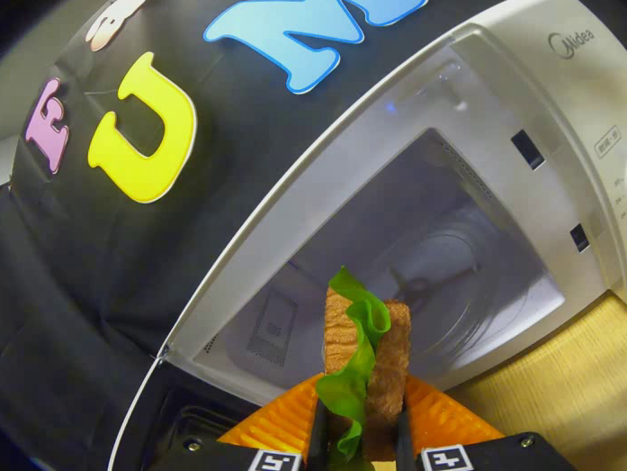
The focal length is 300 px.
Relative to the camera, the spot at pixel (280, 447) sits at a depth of 69 millimeters.
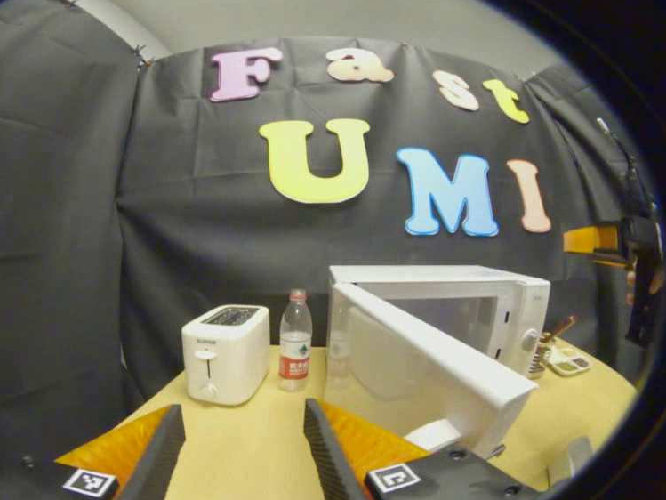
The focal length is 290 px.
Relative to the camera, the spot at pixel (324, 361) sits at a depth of 698 millimeters.
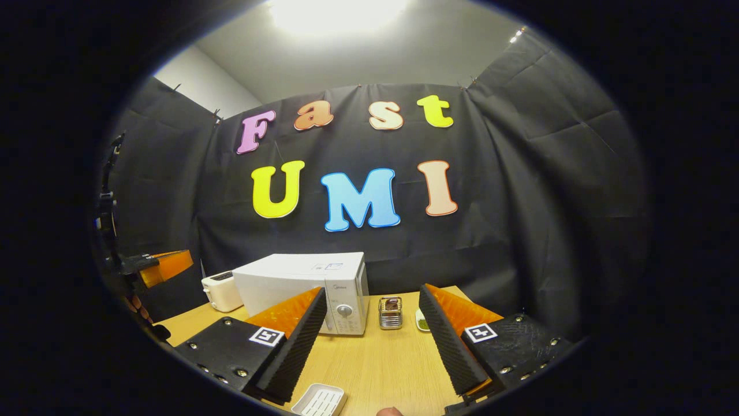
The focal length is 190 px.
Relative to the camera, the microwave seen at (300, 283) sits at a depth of 431 millimeters.
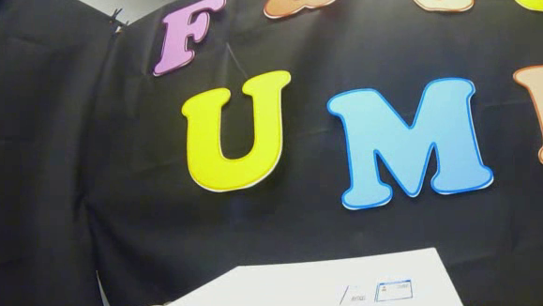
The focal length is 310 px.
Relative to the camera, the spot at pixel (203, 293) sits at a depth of 413 millimeters.
